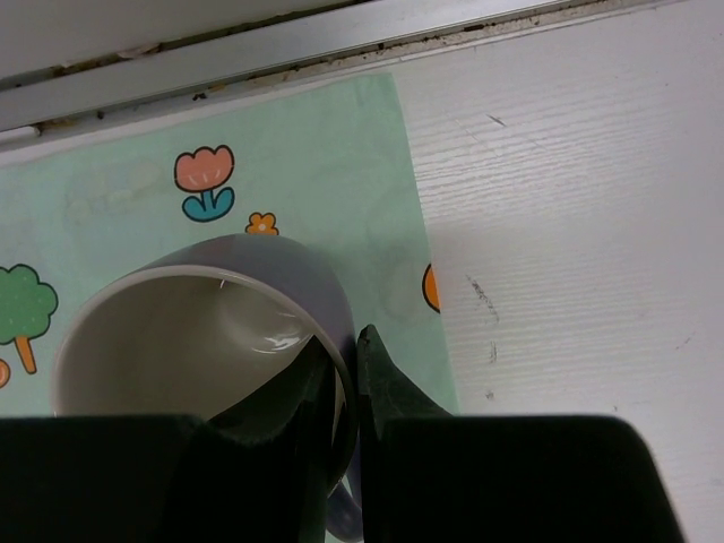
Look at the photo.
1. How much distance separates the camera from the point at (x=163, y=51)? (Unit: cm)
That's 23.6 centimetres.
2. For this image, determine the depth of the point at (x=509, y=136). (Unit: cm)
Its depth is about 21.6 centimetres.
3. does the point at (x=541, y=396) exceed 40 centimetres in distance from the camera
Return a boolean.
False
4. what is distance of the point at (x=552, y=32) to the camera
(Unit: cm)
Its depth is about 21.0 centimetres.
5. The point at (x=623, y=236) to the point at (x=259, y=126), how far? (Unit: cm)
~18.8 centimetres
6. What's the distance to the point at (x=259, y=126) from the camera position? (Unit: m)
Approximately 0.226 metres.
